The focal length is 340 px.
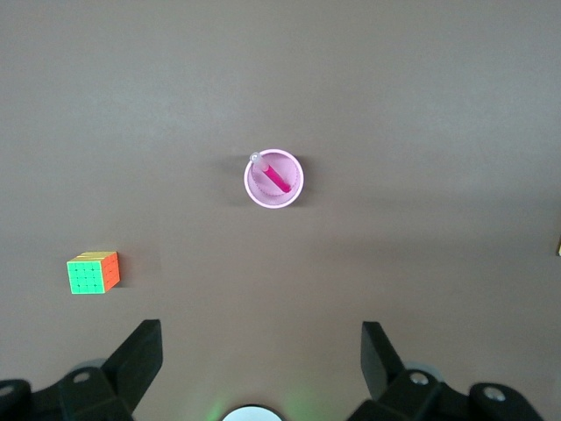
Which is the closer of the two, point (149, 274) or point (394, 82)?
point (394, 82)

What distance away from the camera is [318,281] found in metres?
0.647

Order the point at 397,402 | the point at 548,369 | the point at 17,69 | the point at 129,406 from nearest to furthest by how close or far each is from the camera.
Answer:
the point at 397,402
the point at 129,406
the point at 17,69
the point at 548,369

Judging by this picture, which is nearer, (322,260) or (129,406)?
(129,406)

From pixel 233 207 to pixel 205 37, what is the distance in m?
0.291

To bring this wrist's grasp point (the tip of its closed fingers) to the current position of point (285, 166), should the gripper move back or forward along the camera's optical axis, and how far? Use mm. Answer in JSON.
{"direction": "forward", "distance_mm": 429}

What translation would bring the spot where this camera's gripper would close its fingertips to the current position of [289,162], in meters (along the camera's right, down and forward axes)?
(0.022, -0.152, 0.431)

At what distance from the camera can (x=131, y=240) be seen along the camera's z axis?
63.3cm

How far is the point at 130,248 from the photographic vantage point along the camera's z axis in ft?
2.086

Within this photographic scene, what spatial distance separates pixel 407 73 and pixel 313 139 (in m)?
0.193

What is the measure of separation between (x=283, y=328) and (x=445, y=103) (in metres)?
0.508

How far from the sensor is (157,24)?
1.834 feet

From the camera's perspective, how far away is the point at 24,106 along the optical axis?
58.6 cm

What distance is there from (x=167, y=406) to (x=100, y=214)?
421mm

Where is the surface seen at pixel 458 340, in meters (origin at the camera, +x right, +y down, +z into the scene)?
(0.351, 0.252, 0.672)

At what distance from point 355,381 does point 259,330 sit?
225 mm

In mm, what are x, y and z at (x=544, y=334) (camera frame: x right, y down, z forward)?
(520, 239, 669)

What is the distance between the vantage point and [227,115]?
1.931 feet

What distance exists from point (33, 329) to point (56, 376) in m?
0.110

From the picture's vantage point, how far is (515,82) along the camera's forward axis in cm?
57.7

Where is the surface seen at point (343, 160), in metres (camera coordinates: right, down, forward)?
(0.107, -0.094, 0.604)

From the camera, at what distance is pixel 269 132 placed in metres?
0.595

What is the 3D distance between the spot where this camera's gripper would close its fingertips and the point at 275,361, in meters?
0.568

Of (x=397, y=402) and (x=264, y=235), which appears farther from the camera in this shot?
(x=264, y=235)

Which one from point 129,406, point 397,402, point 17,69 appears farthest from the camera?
point 17,69

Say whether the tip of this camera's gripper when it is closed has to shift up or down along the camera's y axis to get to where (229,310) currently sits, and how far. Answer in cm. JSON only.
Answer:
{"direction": "down", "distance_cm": 12.6}

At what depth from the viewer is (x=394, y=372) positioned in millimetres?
114
